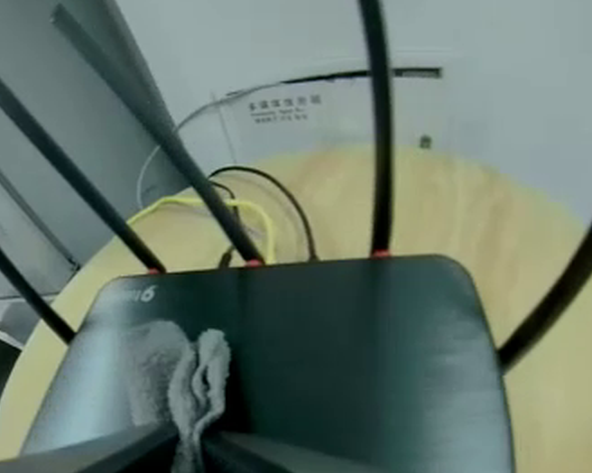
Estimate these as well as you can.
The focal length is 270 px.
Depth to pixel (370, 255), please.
Roughly 18.0 centimetres
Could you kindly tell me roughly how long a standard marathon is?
A standard marathon is about 42.2 kilometres long.
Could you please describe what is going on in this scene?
A dark router with several black antennas sits on a light wooden surface, with cables running behind it. A gripper at the bottom of the view is holding a crumpled grey cloth over the router. A pale wall box with some writing on it is visible in the background.
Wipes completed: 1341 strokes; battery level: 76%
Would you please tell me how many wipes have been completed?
1341 strokes.
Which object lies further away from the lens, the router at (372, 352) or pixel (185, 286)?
Pixel (185, 286)
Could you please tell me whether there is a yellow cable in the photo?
Yes, there is.
